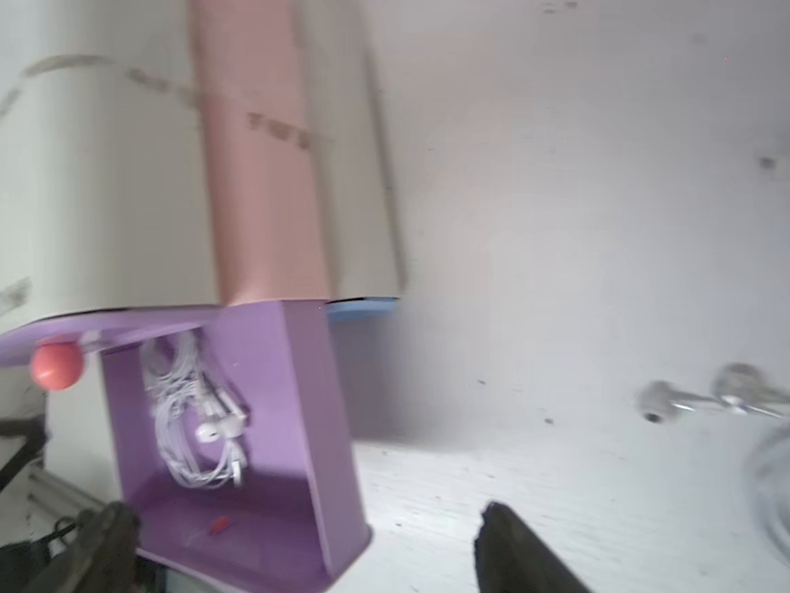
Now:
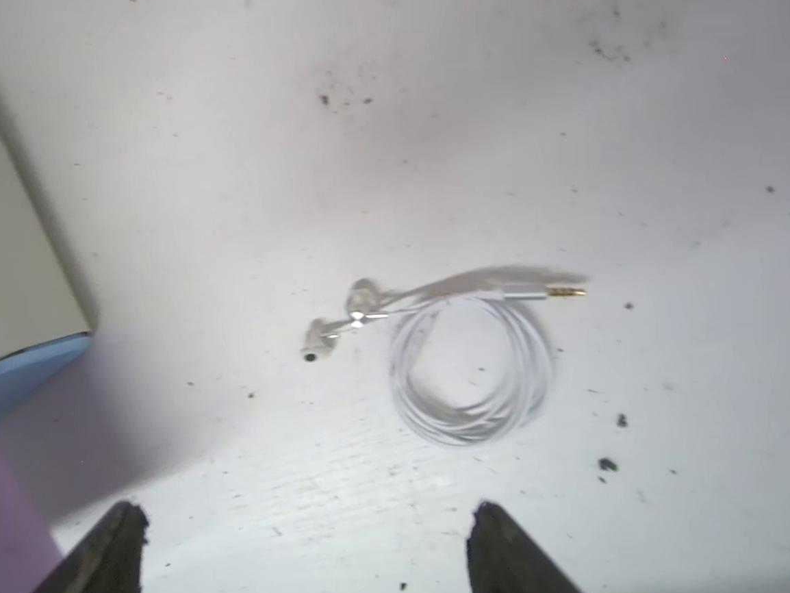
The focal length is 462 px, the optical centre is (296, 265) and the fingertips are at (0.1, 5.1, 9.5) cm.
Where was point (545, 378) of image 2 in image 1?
out of view
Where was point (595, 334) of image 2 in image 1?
out of view
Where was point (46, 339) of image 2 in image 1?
[377, 295]
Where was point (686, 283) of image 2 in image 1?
out of view
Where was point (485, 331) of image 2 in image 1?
out of view
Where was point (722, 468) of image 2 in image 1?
out of view
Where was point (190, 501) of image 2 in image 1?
[442, 483]
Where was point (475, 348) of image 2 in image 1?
out of view
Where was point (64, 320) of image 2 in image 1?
[386, 282]
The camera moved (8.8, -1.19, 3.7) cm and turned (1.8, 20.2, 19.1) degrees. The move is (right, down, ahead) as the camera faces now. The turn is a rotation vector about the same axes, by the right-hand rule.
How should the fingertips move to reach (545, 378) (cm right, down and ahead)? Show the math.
Same point in image 1: out of view, so can't triangulate
Depth ≈ 19.4 cm
Right of the camera ≈ 10.4 cm
Down from the camera ≈ 4.4 cm
Offset = (right, down, depth) - fingertips = (10.4, 4.4, 19.4) - (0.1, 5.1, 9.5) = (10.3, -0.7, 9.9) cm
If I closed now, would that point be between the fingertips? no
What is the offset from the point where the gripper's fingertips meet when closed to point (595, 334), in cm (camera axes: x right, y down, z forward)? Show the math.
Same point in image 1: out of view, so can't triangulate
Depth ≈ 18.6 cm
Right of the camera ≈ 12.0 cm
Down from the camera ≈ 2.6 cm
Offset = (right, down, depth) - fingertips = (12.0, 2.6, 18.6) - (0.1, 5.1, 9.5) = (11.9, -2.5, 9.1) cm
If I closed now, would that point be between the fingertips? no
